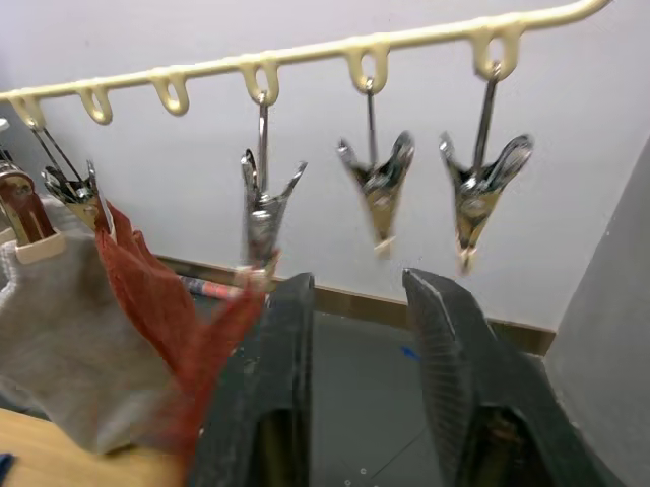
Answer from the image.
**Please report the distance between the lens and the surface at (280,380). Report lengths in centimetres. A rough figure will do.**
6 cm

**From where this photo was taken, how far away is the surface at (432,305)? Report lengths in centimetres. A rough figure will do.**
8 cm

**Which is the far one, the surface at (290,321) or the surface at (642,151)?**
the surface at (642,151)

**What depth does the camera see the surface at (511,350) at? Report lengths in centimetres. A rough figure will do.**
7 cm

